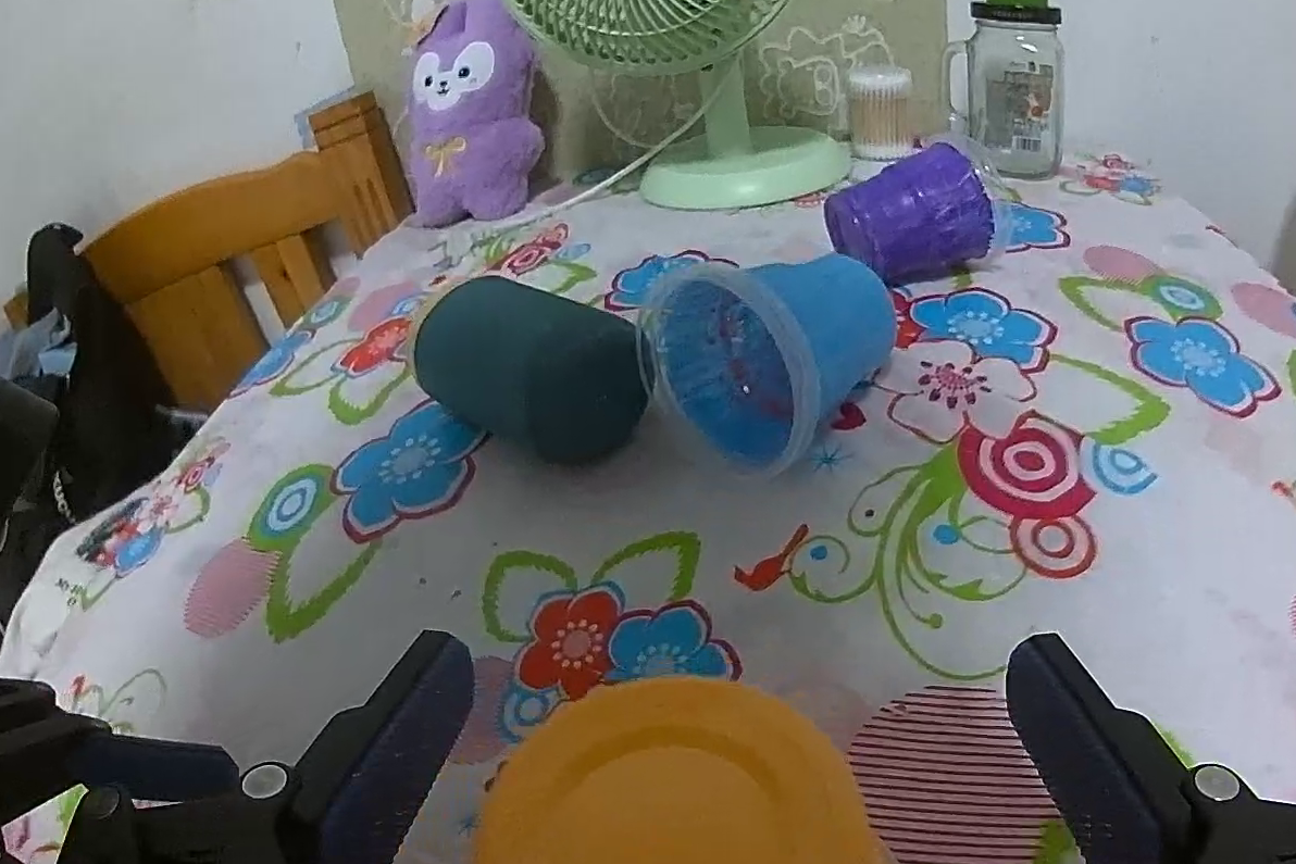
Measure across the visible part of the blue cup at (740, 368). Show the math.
Real span ≈ 9.2 cm
Endpoints: (649, 375), (886, 359)
Apparent span = √((886 - 649)² + (375 - 359)²) = 238 px
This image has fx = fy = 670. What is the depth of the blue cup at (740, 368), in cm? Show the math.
Distance = focal length × real span / apparent span = 670 × 9.2 / 238 = 25.9 cm
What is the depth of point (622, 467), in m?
0.259
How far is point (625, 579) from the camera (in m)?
0.216
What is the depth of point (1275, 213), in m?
0.577
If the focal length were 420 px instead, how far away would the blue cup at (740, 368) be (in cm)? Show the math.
Distance = focal length × real span / apparent span = 420 × 9.2 / 238 = 16.2 cm
